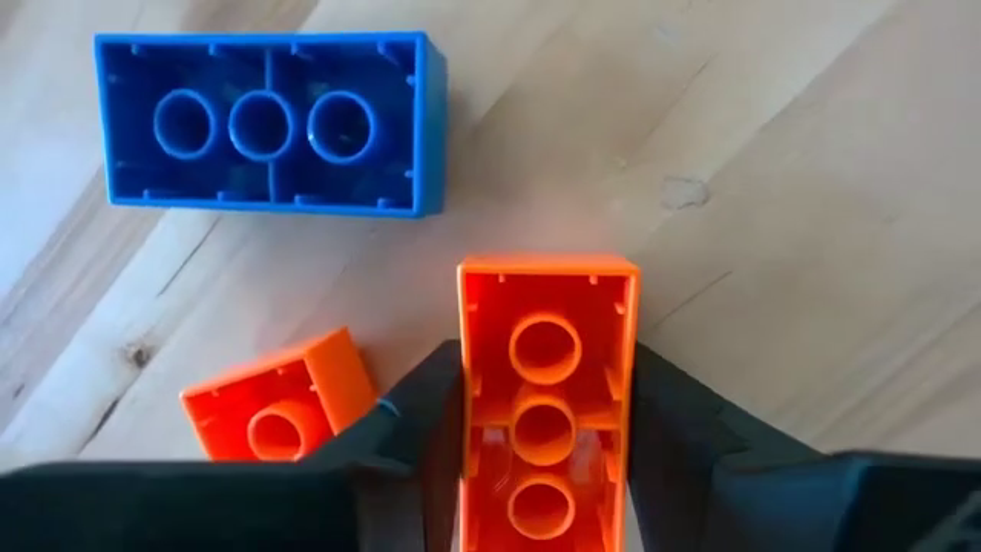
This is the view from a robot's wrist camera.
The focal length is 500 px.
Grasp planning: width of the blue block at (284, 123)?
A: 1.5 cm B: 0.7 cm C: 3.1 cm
C
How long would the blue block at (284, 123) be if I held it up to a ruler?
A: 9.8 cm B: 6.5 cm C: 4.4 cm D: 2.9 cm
B
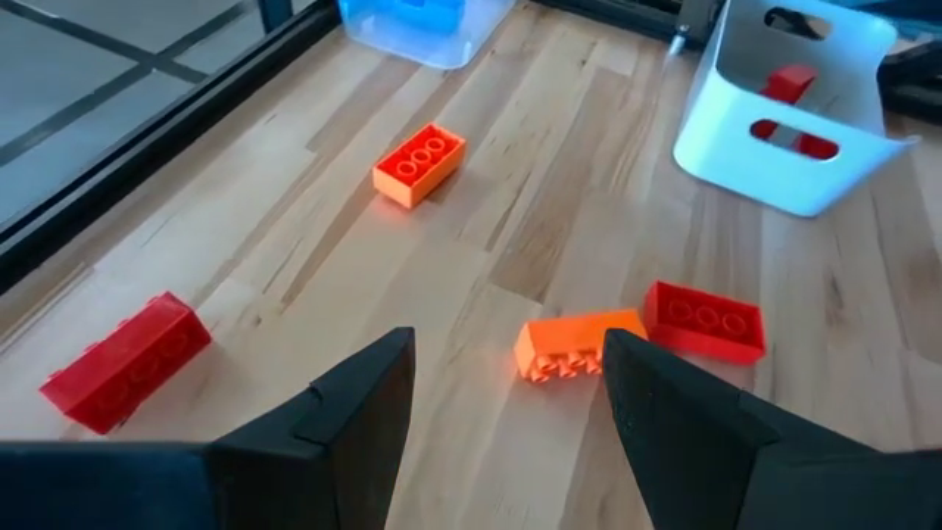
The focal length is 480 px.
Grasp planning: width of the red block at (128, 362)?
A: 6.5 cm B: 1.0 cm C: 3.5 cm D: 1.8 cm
C
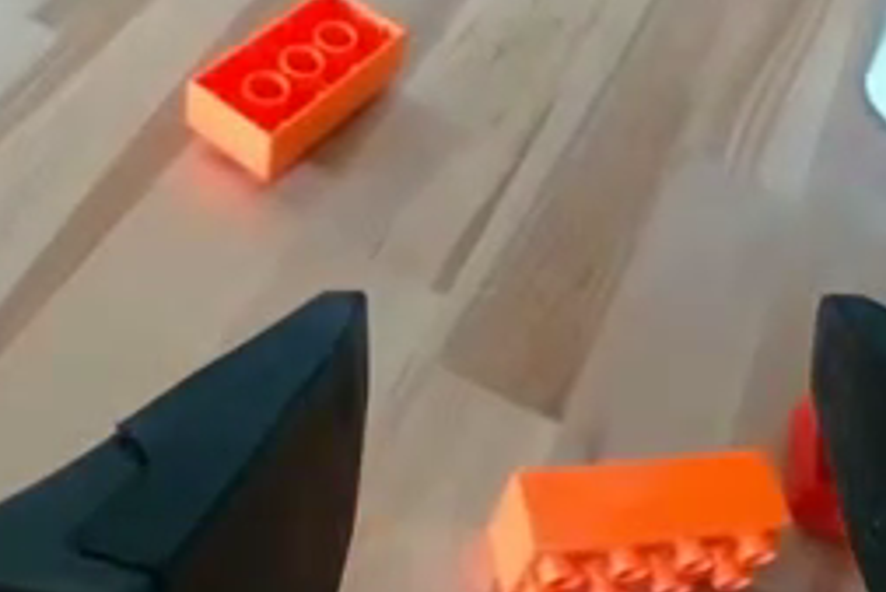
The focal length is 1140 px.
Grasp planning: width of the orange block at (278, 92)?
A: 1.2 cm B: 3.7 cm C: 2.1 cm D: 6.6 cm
B
